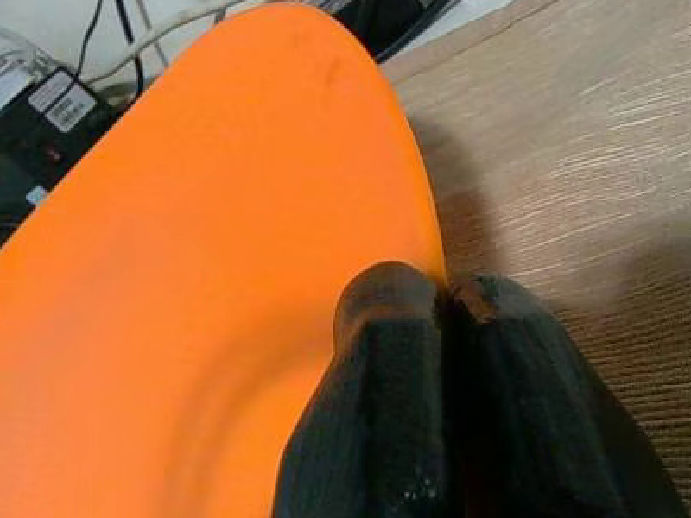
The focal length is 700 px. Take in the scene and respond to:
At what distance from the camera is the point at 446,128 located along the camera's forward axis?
0.219 metres

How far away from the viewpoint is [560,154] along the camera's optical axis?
0.511ft

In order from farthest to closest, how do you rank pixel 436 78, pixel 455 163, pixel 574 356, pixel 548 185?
pixel 436 78
pixel 455 163
pixel 548 185
pixel 574 356

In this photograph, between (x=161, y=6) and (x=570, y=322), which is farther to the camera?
(x=161, y=6)

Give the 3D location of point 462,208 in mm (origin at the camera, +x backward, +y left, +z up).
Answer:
(-171, -29, 13)

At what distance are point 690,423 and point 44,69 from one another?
1.774 feet

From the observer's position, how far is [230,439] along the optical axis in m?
0.170

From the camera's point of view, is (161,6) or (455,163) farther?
(161,6)

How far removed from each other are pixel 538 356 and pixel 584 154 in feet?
0.302

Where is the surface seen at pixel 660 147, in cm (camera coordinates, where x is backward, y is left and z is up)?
(-13.2, -6.2, 2.2)

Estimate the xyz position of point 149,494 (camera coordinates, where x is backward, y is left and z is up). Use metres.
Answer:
(-0.182, 0.050, -0.060)

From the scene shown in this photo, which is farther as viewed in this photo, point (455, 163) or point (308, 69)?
point (455, 163)

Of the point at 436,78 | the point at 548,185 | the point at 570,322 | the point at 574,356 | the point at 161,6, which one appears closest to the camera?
the point at 574,356

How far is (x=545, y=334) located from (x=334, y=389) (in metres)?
0.023

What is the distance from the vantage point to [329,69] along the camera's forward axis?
158 millimetres

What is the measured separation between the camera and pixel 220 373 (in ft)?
0.594

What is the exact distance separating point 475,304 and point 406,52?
0.252 meters

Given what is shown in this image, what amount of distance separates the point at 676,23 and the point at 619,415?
0.126m

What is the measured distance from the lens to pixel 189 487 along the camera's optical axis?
0.572 ft

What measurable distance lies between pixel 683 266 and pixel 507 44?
0.148m

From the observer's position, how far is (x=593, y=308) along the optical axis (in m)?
0.117

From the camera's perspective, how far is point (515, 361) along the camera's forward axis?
0.069 m

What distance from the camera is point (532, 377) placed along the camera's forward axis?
0.221ft
